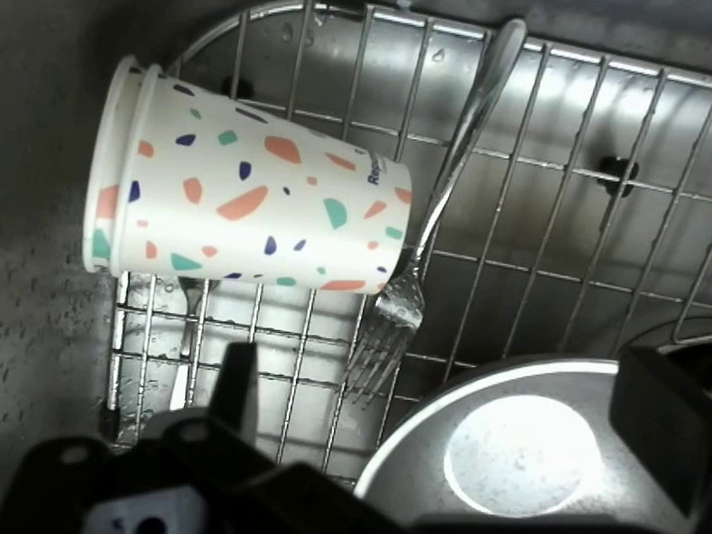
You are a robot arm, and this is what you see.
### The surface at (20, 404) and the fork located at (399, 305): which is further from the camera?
fork located at (399, 305)

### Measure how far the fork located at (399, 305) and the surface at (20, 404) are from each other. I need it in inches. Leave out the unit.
7.3

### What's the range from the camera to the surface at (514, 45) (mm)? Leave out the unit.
296

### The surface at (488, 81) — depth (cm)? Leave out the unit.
30.0

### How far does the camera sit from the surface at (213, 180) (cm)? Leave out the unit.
23.9

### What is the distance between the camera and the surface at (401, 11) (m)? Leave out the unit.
0.302

